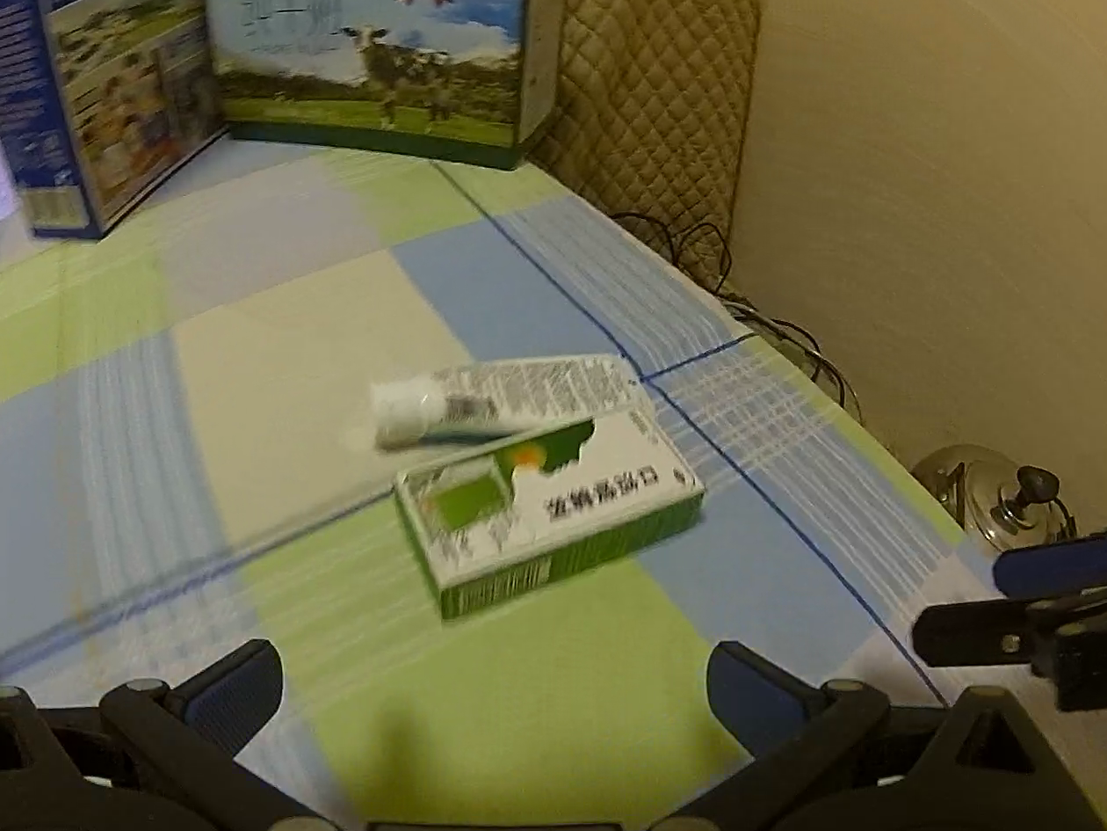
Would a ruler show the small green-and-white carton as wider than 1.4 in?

Yes.

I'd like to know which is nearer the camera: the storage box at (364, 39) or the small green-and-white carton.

small green-and-white carton

